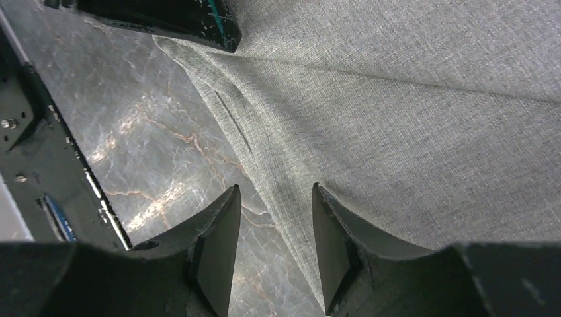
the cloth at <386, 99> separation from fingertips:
76 millimeters.
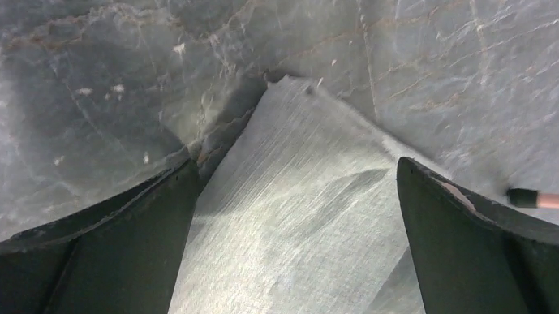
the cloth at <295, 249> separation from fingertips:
80 millimeters.
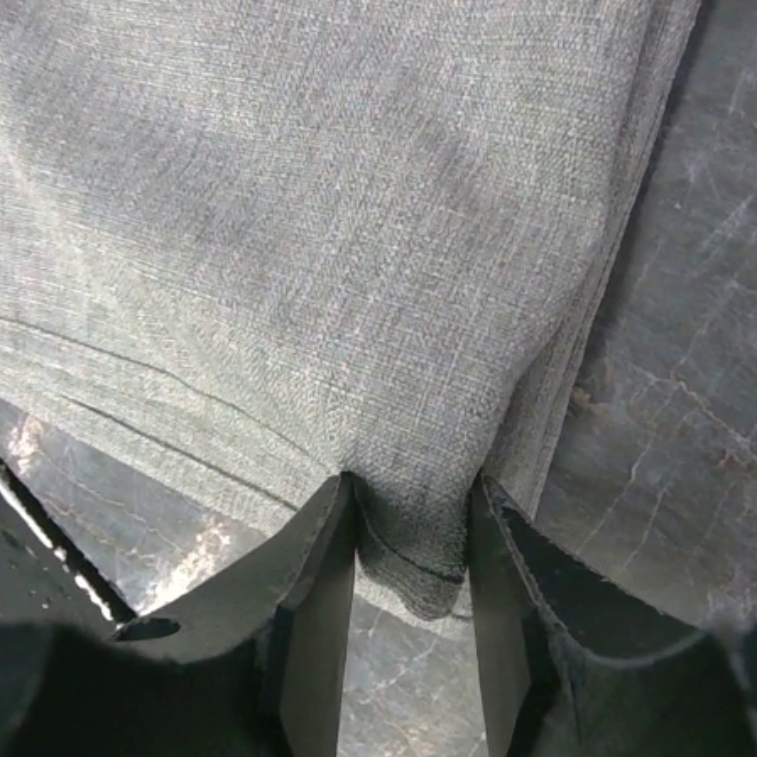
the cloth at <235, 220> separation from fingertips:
75 millimeters.
